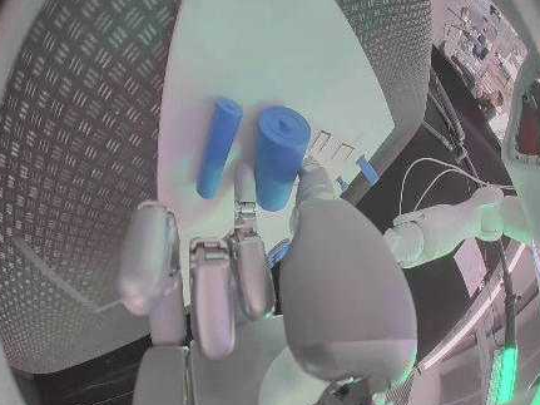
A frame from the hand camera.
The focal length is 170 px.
Could you tell me how long the slim blue cylinder located at (218, 147) is in the real world? Measure in meters. Round it. Tell me briefly.
0.05 m end to end.
What's the distance to the slim blue cylinder located at (218, 147) from the camera position? Measure in meters. Round it. Tell me briefly.
0.08 m or so.
